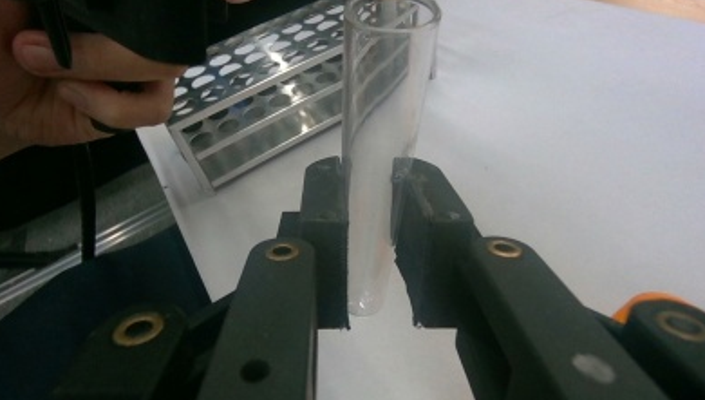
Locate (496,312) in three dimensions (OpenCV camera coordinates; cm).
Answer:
(2.2, 1.7, 6.2)

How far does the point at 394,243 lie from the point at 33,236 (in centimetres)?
148.8

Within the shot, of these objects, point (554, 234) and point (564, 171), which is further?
point (564, 171)

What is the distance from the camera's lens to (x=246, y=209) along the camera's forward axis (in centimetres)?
30.1

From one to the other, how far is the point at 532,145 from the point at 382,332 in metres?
0.185

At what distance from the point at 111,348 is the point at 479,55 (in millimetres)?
420

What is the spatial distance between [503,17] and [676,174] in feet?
0.895

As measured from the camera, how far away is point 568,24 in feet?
1.370

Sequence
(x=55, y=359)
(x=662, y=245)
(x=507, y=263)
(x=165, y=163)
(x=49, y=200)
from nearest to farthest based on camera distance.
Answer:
(x=507, y=263) → (x=662, y=245) → (x=55, y=359) → (x=165, y=163) → (x=49, y=200)

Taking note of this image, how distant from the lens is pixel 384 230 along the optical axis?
3.65 inches

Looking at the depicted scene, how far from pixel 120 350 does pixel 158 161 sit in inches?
13.79

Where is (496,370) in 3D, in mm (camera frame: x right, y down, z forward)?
(24, 29, 68)

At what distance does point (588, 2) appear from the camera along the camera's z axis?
0.445m

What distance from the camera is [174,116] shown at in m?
0.274

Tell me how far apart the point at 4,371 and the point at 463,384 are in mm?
302

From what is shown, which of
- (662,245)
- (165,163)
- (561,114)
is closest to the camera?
(662,245)

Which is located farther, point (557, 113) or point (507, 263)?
point (557, 113)

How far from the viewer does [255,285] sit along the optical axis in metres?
0.063

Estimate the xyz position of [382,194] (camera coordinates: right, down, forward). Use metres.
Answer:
(0.006, -0.001, 0.085)

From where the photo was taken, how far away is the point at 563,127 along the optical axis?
0.310m

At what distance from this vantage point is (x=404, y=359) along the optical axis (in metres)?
0.207

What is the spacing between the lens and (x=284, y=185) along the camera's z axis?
0.314 metres

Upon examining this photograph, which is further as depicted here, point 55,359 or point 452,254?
point 55,359
